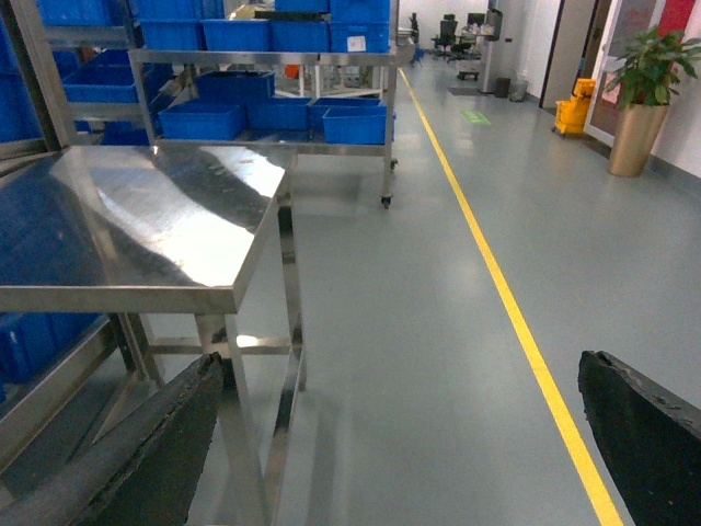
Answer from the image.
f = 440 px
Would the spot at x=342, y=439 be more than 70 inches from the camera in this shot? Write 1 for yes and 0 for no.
0
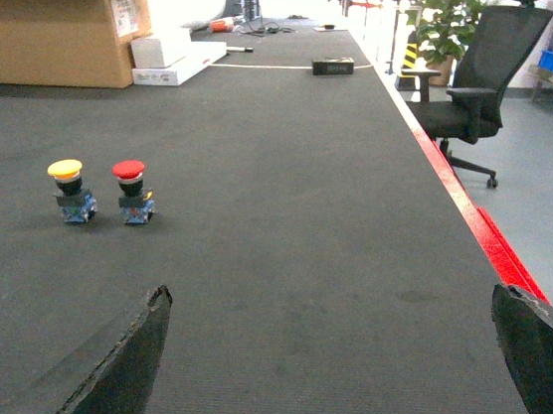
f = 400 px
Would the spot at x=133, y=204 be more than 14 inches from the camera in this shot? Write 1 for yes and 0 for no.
1
